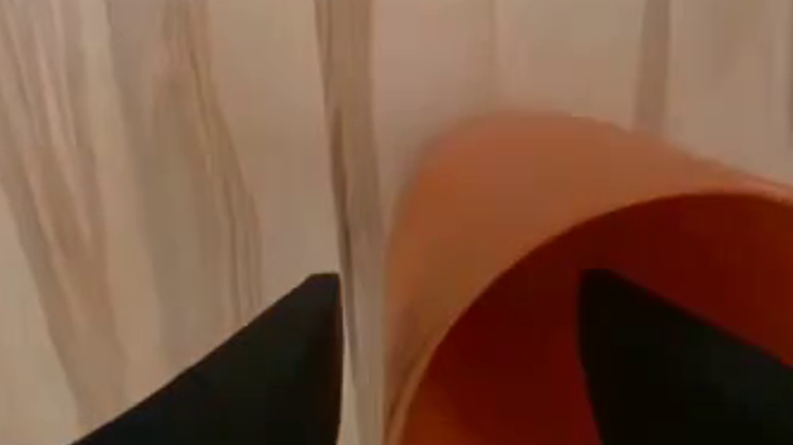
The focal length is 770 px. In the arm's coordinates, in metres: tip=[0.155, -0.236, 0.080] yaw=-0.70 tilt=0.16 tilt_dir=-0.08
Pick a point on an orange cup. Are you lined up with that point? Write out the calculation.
Orange cup: at (739, 251)
Spot straight below the gripper: (388, 166)
Gap right in the image ≈ 0.053 m
Gap up in the image ≈ -0.001 m
Image right, in the arm's axes = (cos(yaw), sin(yaw)) = (cos(-0.70), sin(-0.70)) = (0.765, -0.644)
Image up, in the arm's axes = (-sin(yaw), cos(yaw)) = (0.644, 0.765)
Move = gap right × image right + gap up × image up = 0.053 × (0.765, -0.644) + (-0.001) × (0.644, 0.765) = (0.040, -0.035) m
Goal = tip + move = (0.155, -0.236) + (0.040, -0.035) = (0.195, -0.271) m
Length of the move = √(0.040² + (-0.035)²) = 0.053 m
Lined up (within 0.02 m)? 0.053 ≥ 0.02, so no
